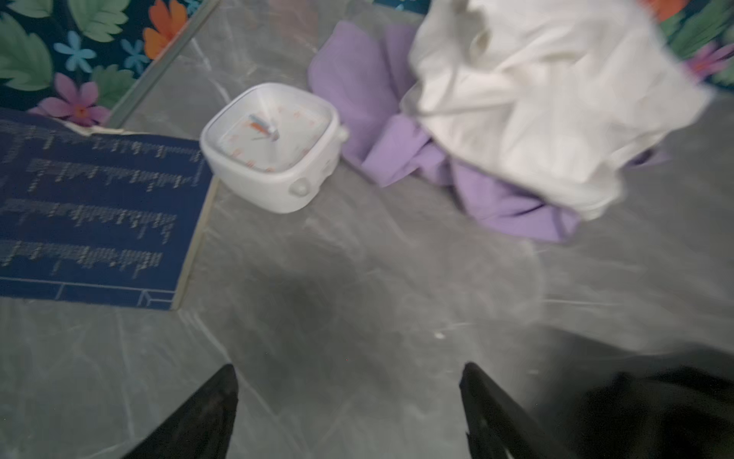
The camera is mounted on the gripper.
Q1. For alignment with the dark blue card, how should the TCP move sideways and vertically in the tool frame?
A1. Left by 19.6 cm / up by 1.2 cm

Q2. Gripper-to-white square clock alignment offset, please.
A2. Left by 5.9 cm / up by 5.3 cm

